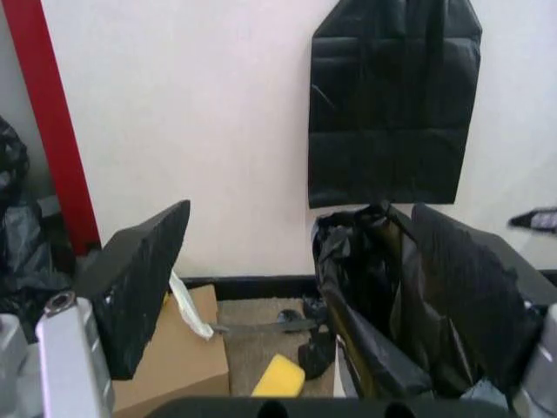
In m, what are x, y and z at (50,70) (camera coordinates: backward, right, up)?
(-0.611, -0.499, 0.231)

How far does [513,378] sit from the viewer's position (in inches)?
3.01

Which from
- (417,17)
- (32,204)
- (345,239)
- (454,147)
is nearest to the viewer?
(345,239)

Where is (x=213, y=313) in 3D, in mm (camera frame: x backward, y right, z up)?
(-596, -136, -161)

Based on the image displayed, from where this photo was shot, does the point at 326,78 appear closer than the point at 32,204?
Yes

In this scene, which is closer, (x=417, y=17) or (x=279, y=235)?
(x=417, y=17)

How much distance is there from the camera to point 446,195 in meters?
0.578

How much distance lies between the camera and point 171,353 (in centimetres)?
51.3

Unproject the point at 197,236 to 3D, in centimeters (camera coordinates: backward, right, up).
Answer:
(-62.9, -18.0, -4.2)

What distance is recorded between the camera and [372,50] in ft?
1.599

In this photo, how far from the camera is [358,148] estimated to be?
542mm

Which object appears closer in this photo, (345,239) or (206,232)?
(345,239)

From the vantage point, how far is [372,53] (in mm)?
489

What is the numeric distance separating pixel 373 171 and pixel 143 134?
17.86 inches

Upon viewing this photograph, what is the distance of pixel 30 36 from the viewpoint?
0.591m

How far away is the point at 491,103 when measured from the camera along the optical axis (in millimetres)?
553

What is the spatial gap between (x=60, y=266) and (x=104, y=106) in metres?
0.364

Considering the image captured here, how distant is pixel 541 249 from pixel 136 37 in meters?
0.968

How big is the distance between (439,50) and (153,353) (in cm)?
65.4

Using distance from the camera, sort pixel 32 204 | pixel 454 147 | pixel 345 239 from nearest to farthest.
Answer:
pixel 345 239 → pixel 454 147 → pixel 32 204

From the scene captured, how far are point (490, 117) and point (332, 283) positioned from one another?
0.473 metres

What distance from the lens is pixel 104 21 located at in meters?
0.472

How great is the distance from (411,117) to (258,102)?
0.946 feet
